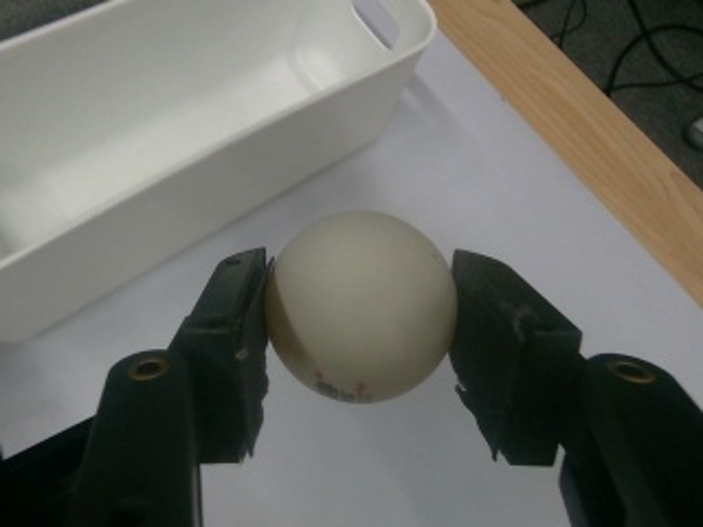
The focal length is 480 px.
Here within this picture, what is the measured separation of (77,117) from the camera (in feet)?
0.828

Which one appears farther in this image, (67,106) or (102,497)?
(67,106)

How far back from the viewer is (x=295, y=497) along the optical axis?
247mm

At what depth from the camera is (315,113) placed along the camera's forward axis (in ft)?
0.738

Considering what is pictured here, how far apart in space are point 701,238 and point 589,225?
0.348 ft

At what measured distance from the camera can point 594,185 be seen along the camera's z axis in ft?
1.224

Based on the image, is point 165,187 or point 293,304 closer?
point 293,304

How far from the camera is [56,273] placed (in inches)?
7.72

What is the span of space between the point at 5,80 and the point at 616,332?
366mm

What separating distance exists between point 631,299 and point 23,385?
36.6 centimetres

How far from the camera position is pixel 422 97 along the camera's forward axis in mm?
346

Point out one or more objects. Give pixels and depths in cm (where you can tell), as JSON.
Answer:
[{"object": "cream-white ball", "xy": [359, 306]}, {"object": "bin", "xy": [119, 141], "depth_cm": 28.5}]

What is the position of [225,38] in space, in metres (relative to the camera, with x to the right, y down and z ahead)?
(-0.075, -0.134, 0.277)

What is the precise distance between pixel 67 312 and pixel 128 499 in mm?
232

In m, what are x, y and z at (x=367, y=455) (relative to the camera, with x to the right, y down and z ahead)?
(0.008, 0.104, 0.261)

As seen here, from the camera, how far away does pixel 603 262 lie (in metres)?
0.329

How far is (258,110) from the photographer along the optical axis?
12.31 inches
